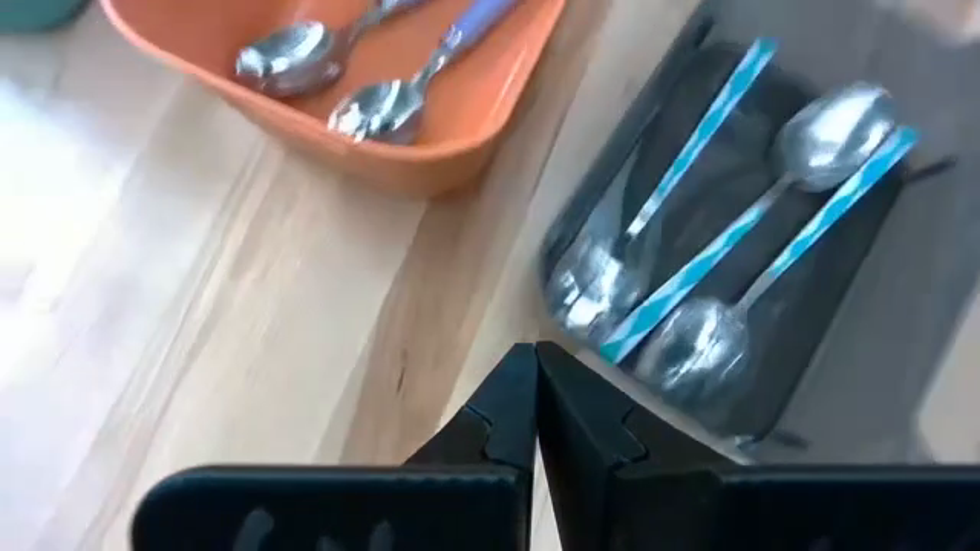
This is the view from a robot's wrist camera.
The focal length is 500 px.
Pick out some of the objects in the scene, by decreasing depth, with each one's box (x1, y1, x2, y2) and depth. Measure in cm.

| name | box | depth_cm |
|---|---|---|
| teal object | [626, 38, 778, 239] | 25.2 |
| orange plastic bin | [103, 0, 565, 196] | 23.8 |
| spoon with blue handle | [602, 83, 894, 363] | 23.6 |
| spoon with blue handle | [545, 38, 776, 344] | 22.8 |
| black tray | [542, 17, 905, 439] | 22.6 |
| spoon with purple handle | [236, 0, 426, 98] | 22.2 |
| spoon with blue handle | [634, 127, 917, 418] | 22.1 |
| spoon with purple handle | [328, 0, 518, 145] | 21.9 |

